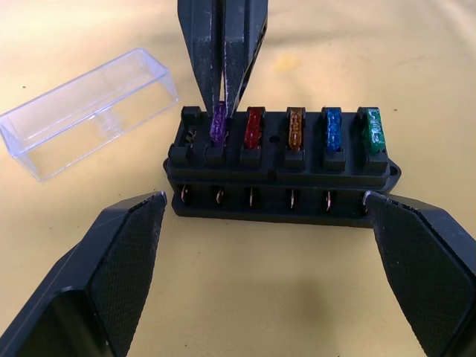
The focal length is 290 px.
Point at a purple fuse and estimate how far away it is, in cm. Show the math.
Position in the image: (219, 123)
Opposite edges: (217, 105), (217, 146)
Apparent size = 146 - 105 = 41 px
Physical size ~ 1.8 cm
Depth = focal length * physical size / apparent size = 290 * 1.8 / 41 = 12.7 cm
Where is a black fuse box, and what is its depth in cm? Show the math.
Position in the image: (271, 182)
Opposite edges: (163, 165), (398, 167)
Apparent size = sqrt((398 - 163)**2 + (167 - 165)**2) = 235 px
Physical size ~ 10.8 cm
Depth = focal length * physical size / apparent size = 290 * 10.8 / 235 = 13.3 cm
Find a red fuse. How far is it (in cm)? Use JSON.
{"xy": [253, 126], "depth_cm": 12.7}
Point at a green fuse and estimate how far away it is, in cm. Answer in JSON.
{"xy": [374, 137], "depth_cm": 11.9}
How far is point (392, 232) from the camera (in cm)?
8.5
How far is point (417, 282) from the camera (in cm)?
7.2
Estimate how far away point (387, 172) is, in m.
0.117
